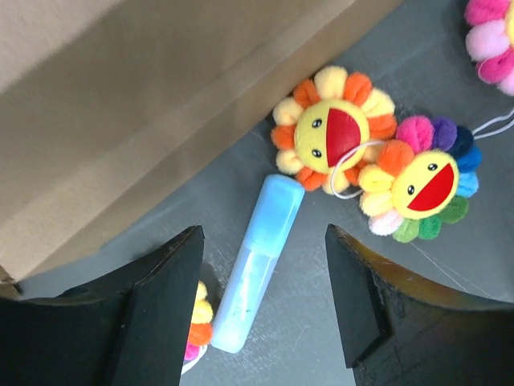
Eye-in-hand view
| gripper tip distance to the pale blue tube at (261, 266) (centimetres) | 4 |
